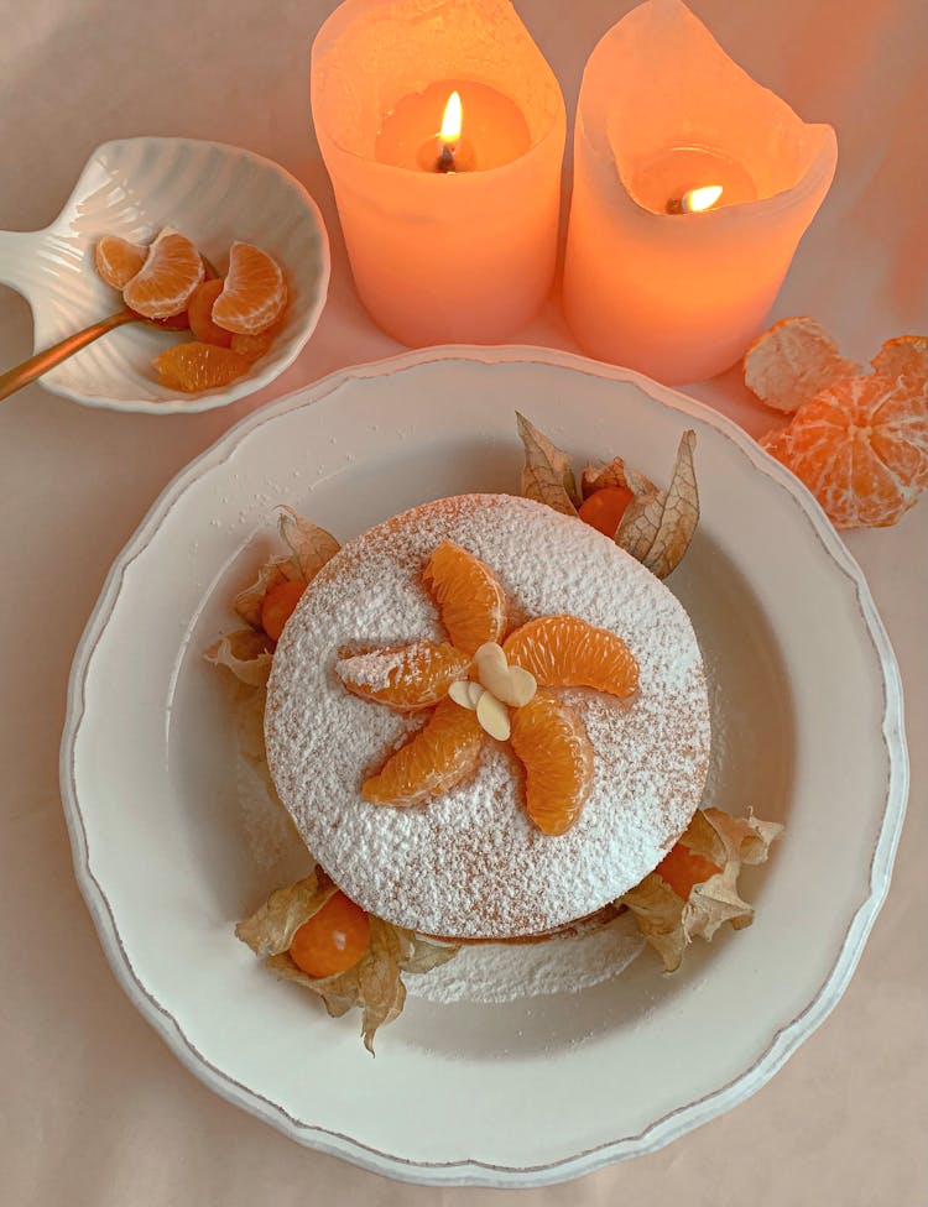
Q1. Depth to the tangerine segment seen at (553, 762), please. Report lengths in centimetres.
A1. 41.8 cm.

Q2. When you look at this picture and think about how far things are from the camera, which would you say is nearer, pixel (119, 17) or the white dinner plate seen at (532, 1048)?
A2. The white dinner plate seen at (532, 1048).

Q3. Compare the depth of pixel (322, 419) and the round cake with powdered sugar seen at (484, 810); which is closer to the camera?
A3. The round cake with powdered sugar seen at (484, 810).

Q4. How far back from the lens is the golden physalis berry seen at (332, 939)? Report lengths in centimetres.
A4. 45.7 cm.

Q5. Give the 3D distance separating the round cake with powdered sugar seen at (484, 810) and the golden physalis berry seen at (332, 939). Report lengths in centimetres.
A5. 6.3 cm.

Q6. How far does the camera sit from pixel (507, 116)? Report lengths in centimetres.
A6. 48.6 cm.

